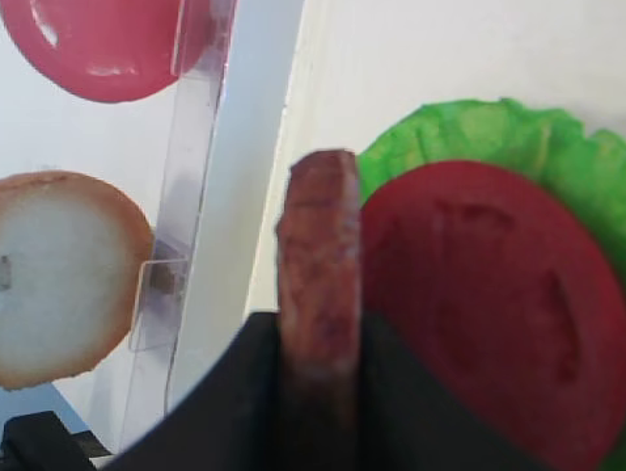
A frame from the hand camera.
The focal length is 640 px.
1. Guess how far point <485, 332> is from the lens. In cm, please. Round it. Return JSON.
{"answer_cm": 15}
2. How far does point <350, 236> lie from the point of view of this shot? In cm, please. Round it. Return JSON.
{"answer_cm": 10}
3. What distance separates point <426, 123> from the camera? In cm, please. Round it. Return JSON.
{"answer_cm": 17}
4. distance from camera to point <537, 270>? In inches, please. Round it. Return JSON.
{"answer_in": 5}
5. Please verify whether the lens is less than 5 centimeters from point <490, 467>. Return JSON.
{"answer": false}
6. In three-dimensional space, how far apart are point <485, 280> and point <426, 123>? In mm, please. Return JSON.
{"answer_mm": 48}
